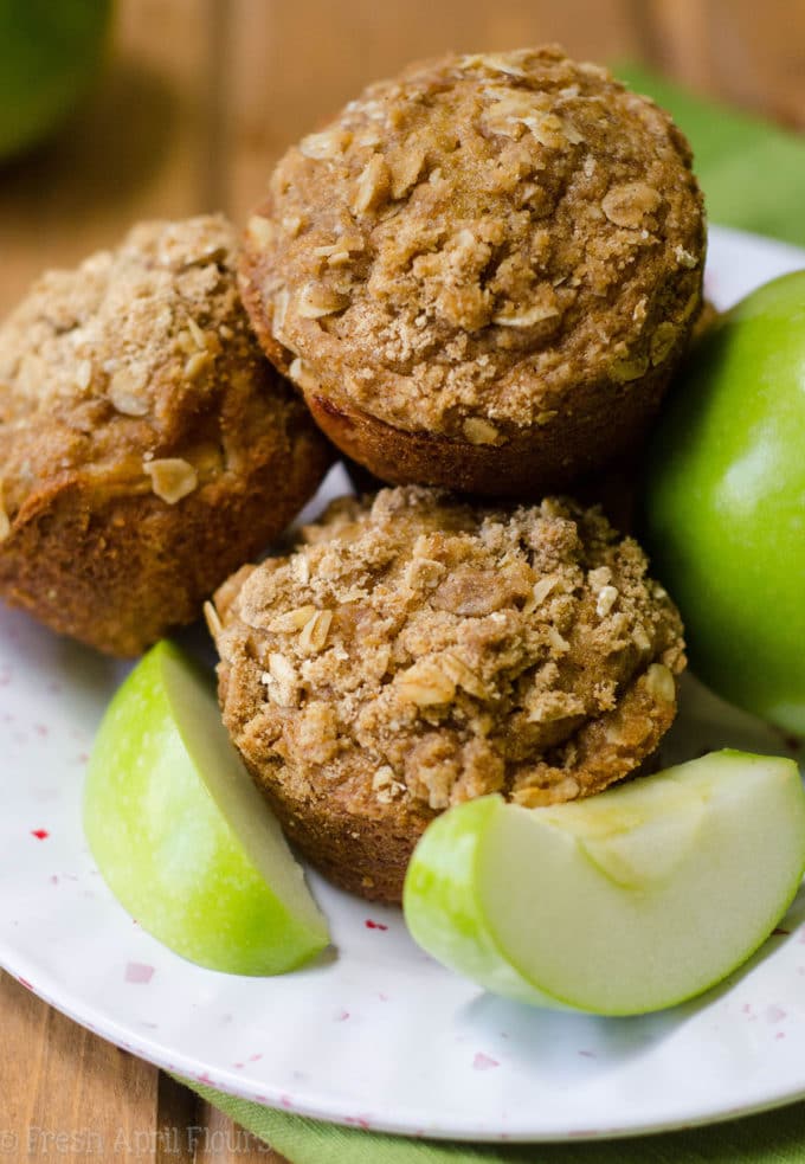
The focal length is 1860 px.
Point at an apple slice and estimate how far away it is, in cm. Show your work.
Location: (193, 829)
Edges: (124, 682), (262, 973)
Apparent size = sqrt((262 - 124)^2 + (973 - 682)^2) = 322 px
Actual size ≈ 5.2 cm
Depth = focal length * actual size / apparent size = 1860 * 5.2 / 322 = 30.0 cm
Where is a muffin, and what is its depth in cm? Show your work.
Location: (438, 668)
Edges: (225, 721), (673, 611)
Apparent size = sqrt((673 - 225)^2 + (721 - 611)^2) = 461 px
Actual size ≈ 7.2 cm
Depth = focal length * actual size / apparent size = 1860 * 7.2 / 461 = 29.0 cm
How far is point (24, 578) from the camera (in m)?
0.328
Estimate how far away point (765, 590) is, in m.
0.310
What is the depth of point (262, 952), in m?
0.293
